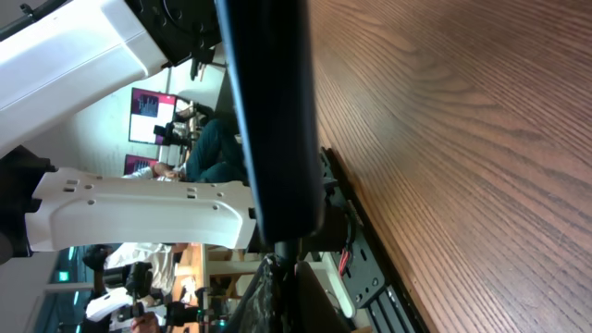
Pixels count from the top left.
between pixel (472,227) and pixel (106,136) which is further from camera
pixel (106,136)
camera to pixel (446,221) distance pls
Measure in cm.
30.4
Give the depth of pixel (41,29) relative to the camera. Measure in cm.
19.1
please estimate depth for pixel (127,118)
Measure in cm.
315.7
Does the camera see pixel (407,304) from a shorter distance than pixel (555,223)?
No
